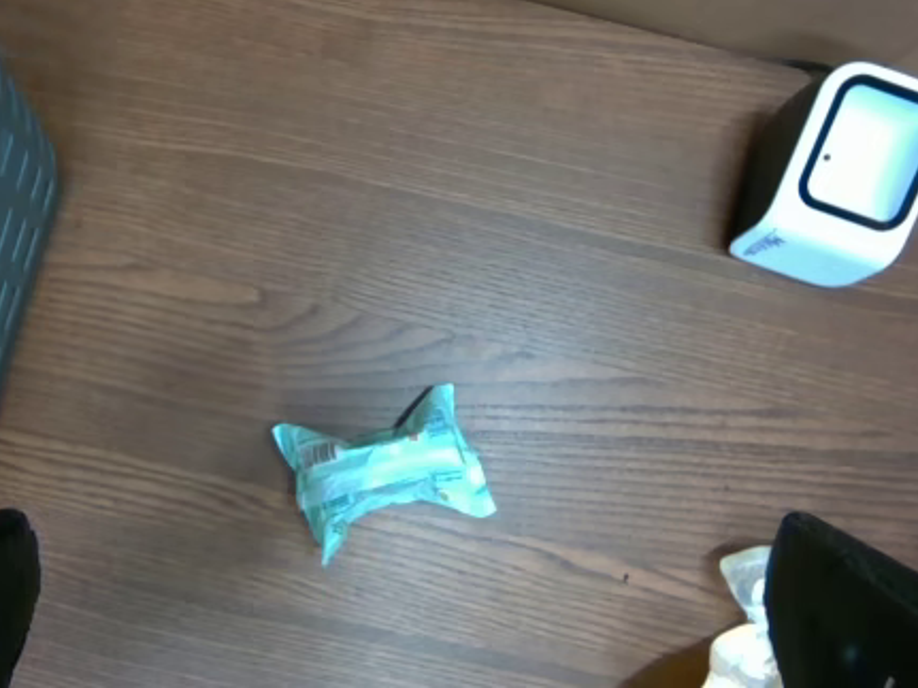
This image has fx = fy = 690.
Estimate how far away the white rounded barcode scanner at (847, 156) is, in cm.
42.3
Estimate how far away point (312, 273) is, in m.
0.465
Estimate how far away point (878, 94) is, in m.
0.419
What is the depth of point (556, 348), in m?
0.470
